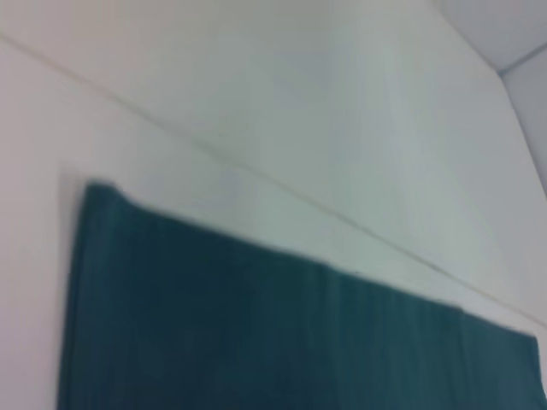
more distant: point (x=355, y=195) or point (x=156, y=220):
point (x=355, y=195)
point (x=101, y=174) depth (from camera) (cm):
28.7
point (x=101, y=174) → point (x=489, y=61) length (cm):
95.9
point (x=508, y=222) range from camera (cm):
72.6
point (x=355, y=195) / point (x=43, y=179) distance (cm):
28.1
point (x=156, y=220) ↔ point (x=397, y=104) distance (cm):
42.5
